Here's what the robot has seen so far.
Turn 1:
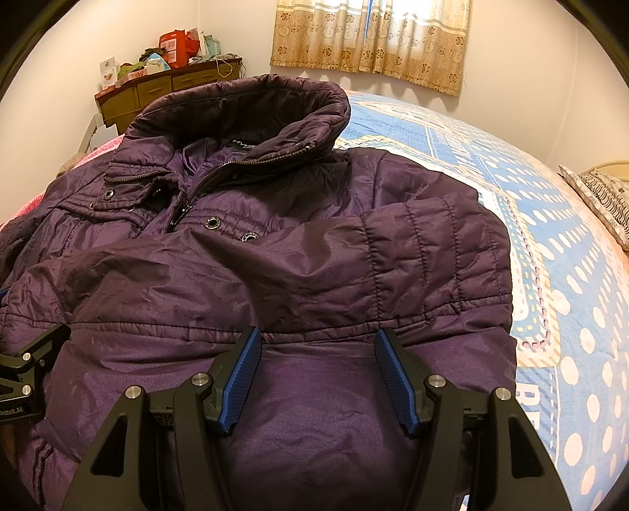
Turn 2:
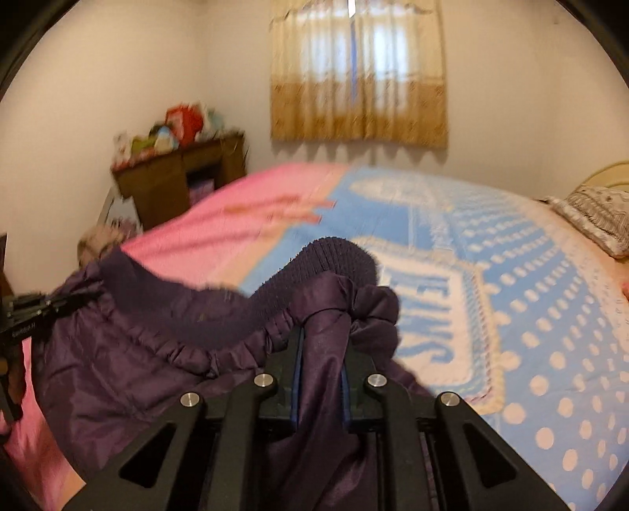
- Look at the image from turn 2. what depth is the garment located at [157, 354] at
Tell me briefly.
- It's about 189 mm away.
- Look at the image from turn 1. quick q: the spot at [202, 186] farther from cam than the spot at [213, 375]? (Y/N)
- Y
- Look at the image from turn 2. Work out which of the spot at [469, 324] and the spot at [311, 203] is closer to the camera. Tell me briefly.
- The spot at [469, 324] is in front.
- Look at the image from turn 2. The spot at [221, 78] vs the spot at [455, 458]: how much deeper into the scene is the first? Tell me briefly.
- It's 1560 mm farther away.
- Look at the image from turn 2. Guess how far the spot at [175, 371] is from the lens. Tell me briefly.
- 181 mm or so.
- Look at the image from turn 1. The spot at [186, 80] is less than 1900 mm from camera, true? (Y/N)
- Y
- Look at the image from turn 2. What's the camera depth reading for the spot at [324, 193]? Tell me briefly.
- Roughly 730 mm from the viewpoint.
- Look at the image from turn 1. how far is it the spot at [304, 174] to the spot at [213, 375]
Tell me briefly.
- It comes to 151 mm.
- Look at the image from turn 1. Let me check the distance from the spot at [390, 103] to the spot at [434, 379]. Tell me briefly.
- Straight line: 871 mm.
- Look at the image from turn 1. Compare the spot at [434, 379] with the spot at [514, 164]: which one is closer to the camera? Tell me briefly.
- It's the spot at [434, 379].
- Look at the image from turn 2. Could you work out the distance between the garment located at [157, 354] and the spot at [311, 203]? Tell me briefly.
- Somewhere around 555 mm.
